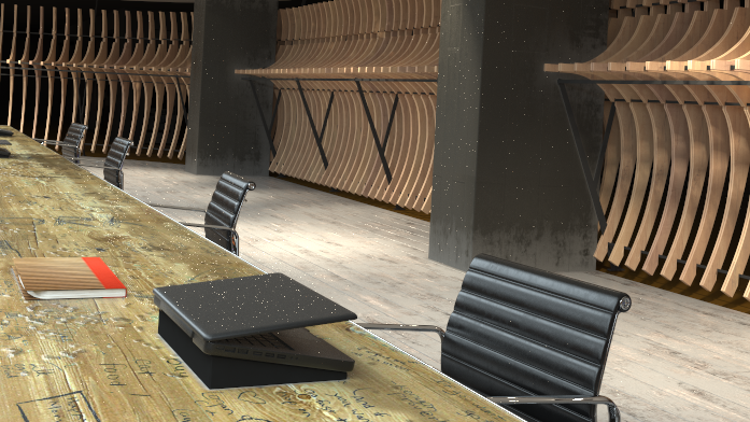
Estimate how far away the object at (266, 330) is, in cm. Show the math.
Edges: (158, 331), (355, 317)
True size ≈ 34.7 cm
Size in pixels = √((355 − 158)² + (331 − 317)²) = 197 px
Focal length ≈ 950 px
Distance = focal length × true size / size in pixels = 950 × 34.7 / 197 = 167.3 cm
